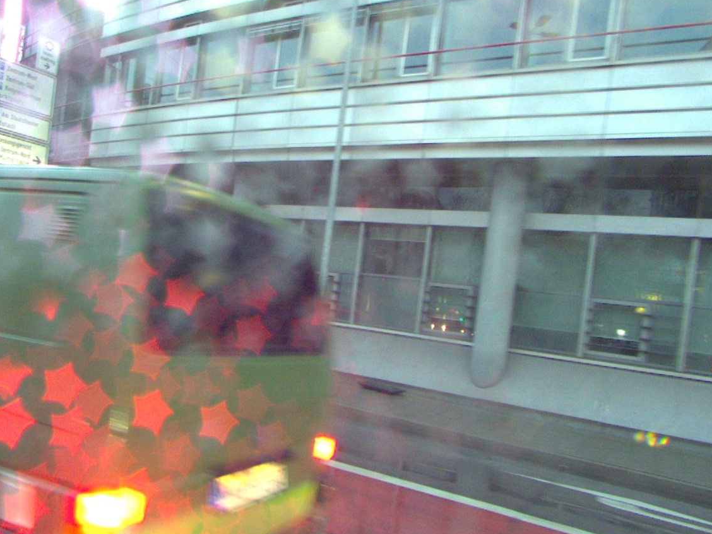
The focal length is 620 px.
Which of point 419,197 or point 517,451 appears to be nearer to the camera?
point 517,451

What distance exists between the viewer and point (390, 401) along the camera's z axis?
1073 centimetres

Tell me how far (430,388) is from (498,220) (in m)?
3.19

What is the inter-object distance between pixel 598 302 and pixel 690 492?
4.38 meters

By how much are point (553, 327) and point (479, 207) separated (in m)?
2.63

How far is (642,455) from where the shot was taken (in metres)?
9.32

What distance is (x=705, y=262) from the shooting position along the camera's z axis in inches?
445

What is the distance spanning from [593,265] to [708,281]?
1.74 m

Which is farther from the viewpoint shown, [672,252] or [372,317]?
[372,317]

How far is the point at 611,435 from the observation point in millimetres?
10512

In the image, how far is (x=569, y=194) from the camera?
1217 cm

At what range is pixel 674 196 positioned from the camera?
1147 cm

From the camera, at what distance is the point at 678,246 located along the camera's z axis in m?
11.5

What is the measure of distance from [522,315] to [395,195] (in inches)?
140

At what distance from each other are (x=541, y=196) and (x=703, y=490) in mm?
5933

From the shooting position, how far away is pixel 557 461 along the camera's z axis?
8402 mm

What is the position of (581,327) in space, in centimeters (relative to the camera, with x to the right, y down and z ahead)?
(399, 107, 1179)

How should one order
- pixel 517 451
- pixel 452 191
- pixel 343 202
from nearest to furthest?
1. pixel 517 451
2. pixel 452 191
3. pixel 343 202

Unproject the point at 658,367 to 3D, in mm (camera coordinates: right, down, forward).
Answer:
(5055, 1660, 11237)

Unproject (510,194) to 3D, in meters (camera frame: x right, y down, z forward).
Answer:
(2.70, -1.23, 11.70)

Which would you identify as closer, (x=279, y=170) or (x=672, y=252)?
(x=672, y=252)

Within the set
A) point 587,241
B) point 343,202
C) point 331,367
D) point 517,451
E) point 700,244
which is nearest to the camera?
point 331,367

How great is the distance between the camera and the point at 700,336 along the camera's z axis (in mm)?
11065
